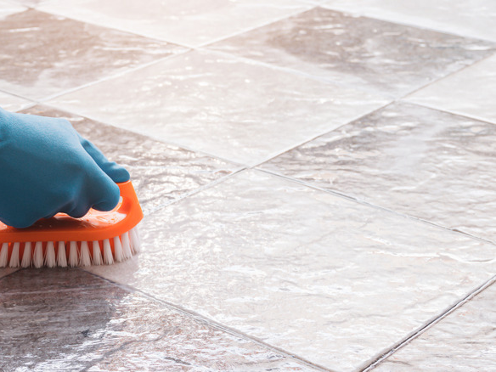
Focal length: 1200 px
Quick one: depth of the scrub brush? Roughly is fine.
104 centimetres
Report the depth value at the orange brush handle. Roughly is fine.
105 centimetres
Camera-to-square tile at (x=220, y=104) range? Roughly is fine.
140 centimetres
